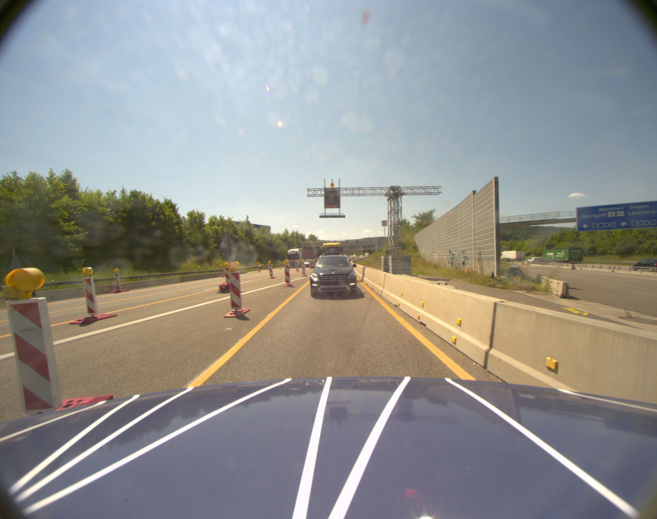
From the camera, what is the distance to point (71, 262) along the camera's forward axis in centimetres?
2300

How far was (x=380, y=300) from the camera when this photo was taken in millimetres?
8890

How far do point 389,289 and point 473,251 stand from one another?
1211 centimetres

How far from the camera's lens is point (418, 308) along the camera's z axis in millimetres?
5422

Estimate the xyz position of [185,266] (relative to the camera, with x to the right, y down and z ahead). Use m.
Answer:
(-21.40, 0.69, 34.14)

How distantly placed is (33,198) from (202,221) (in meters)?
23.0

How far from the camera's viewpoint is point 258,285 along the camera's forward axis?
15.8m

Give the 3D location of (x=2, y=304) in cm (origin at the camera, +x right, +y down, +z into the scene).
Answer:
(-1459, 190, 1030)

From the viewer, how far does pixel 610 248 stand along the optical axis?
59.3 meters

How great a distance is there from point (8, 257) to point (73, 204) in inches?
345

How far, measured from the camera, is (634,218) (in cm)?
3121

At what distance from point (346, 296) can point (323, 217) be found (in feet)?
30.7

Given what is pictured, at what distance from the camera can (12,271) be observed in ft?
61.2

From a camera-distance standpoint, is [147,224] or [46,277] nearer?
[46,277]

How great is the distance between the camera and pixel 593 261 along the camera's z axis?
56993 mm

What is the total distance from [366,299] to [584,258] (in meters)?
74.9

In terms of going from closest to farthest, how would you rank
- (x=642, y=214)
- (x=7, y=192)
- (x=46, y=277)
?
(x=46, y=277) → (x=7, y=192) → (x=642, y=214)

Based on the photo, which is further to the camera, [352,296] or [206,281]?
[206,281]

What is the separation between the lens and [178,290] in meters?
15.2

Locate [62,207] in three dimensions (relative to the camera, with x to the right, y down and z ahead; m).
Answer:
(-25.93, -5.25, 22.36)

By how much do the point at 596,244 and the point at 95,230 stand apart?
353 feet

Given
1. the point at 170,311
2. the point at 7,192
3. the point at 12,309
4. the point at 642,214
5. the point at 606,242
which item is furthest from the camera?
the point at 606,242

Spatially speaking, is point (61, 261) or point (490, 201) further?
point (61, 261)
